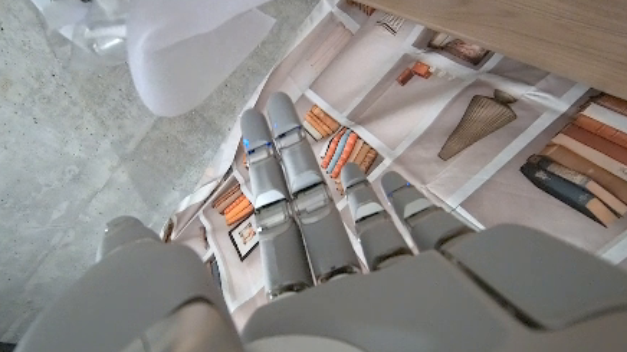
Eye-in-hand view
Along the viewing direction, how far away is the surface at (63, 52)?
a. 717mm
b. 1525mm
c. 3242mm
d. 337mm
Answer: a.
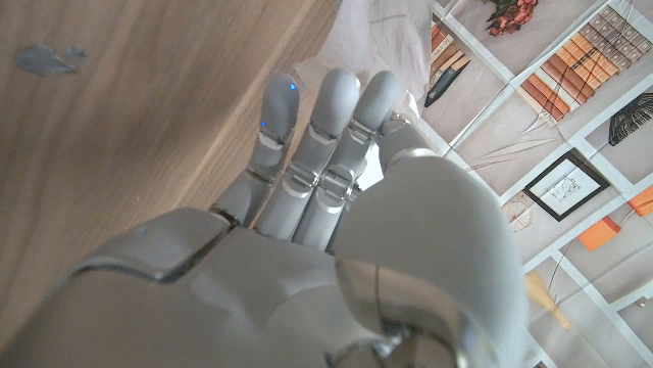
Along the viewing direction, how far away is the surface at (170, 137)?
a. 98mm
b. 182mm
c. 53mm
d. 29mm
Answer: b.
